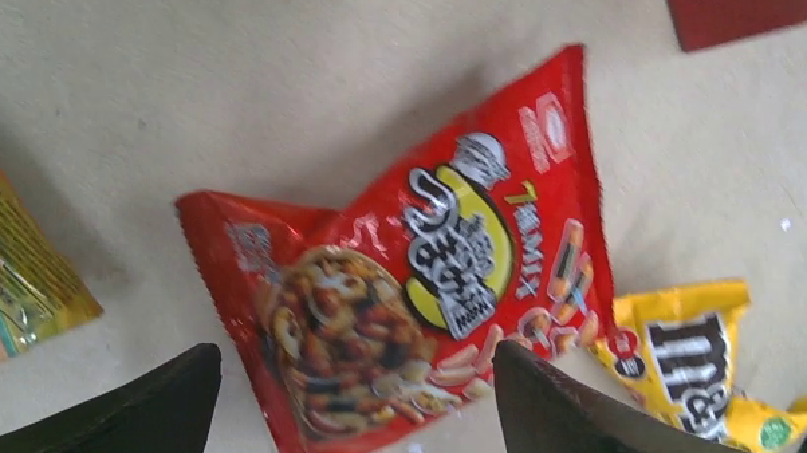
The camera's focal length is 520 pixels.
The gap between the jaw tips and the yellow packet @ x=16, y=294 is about 3.5 inches.
